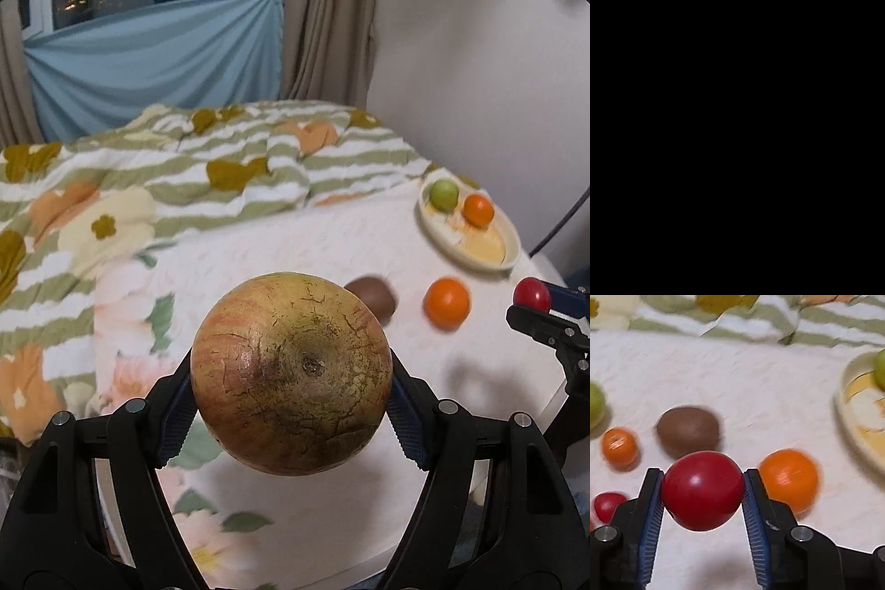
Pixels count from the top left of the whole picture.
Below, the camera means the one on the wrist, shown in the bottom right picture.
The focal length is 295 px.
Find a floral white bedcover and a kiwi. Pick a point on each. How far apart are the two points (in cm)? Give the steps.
Floral white bedcover: pixel (749, 384), depth ≈ 34.1 cm
Kiwi: pixel (689, 430), depth ≈ 25.9 cm
Gap across the image ≈ 8.1 cm
Depth gap = 34.1 - 25.9 = 8.2 cm
Total distance = √(gap across the image² + depth gap²) = √(8.1² + 8.2²) = 11.5 cm
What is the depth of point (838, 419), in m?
0.308
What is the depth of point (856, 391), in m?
0.324
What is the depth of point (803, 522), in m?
0.237
